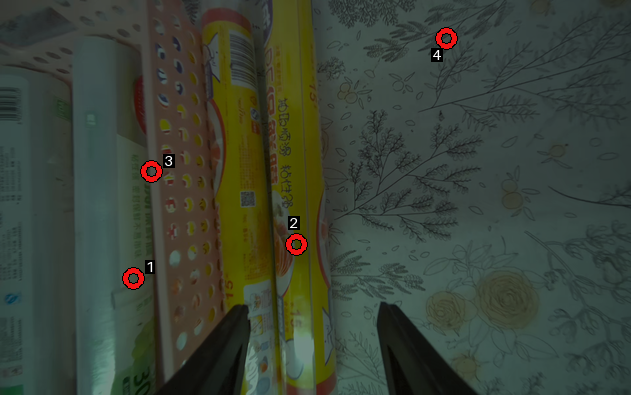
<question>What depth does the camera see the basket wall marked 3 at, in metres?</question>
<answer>0.122 m</answer>
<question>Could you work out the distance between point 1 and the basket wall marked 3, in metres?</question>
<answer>0.111 m</answer>
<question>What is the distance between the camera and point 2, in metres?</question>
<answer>0.151 m</answer>
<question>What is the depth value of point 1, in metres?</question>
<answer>0.180 m</answer>
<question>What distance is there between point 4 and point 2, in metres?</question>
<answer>0.185 m</answer>
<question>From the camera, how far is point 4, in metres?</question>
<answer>0.171 m</answer>
